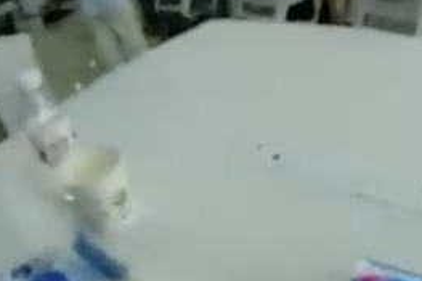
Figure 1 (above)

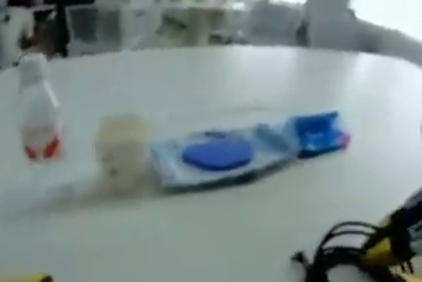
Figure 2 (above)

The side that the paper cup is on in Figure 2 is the left.
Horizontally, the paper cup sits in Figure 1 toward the left.
